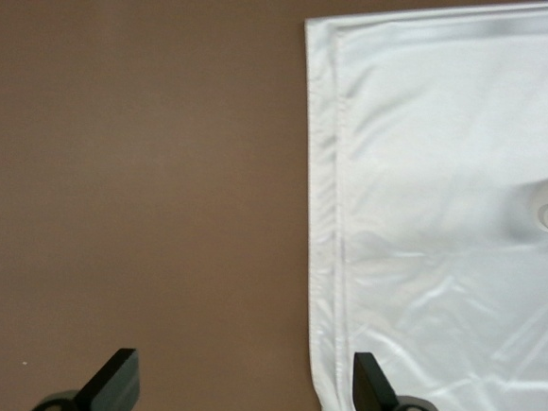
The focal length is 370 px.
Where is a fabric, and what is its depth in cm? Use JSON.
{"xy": [439, 106], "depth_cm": 54.5}
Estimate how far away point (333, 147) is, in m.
0.562
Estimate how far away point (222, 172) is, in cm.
57.6
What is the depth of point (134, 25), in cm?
54.1
